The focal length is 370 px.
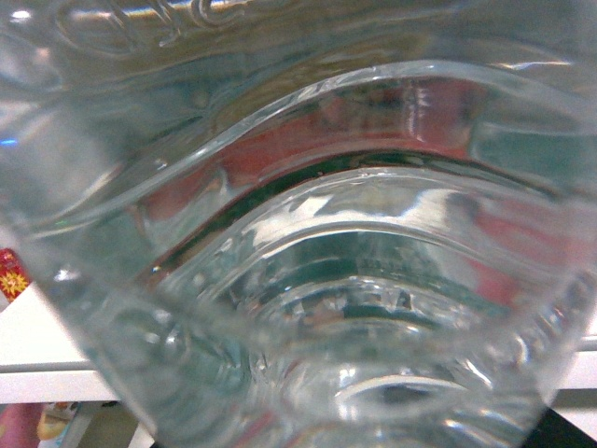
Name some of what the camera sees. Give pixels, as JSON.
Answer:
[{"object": "clear ribbed water bottle", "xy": [308, 233]}]

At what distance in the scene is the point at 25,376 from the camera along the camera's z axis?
0.317 metres

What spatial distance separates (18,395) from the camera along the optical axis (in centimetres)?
32.1

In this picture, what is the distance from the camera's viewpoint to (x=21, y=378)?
31.8 cm
